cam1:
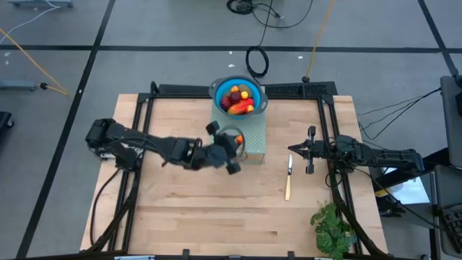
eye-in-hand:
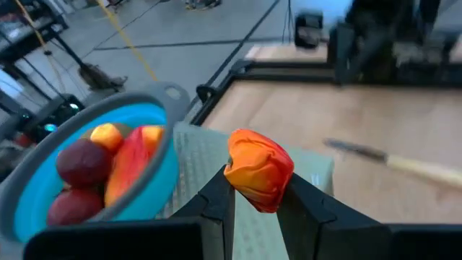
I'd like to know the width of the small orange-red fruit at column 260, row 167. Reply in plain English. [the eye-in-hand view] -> Something like 0.024 metres.
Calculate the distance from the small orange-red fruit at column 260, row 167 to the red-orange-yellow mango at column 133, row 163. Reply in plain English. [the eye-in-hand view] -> Around 0.195 metres.
